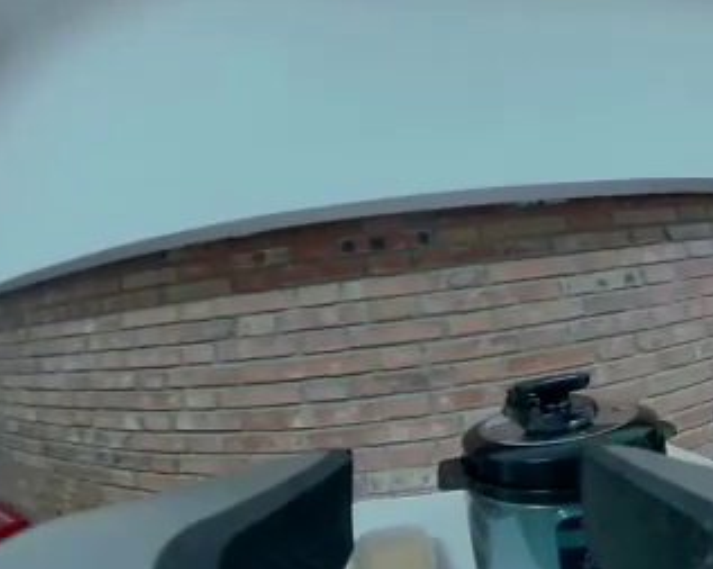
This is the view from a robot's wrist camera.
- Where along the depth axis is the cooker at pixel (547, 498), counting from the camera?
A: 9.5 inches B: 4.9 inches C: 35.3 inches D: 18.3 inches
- A
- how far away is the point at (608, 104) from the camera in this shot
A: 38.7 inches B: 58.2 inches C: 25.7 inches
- C
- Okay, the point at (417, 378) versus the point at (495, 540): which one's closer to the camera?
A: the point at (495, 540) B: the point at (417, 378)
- A
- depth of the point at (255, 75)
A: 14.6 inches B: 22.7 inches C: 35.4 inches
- C
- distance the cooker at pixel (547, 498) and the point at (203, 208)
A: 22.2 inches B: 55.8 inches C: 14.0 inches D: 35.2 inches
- D
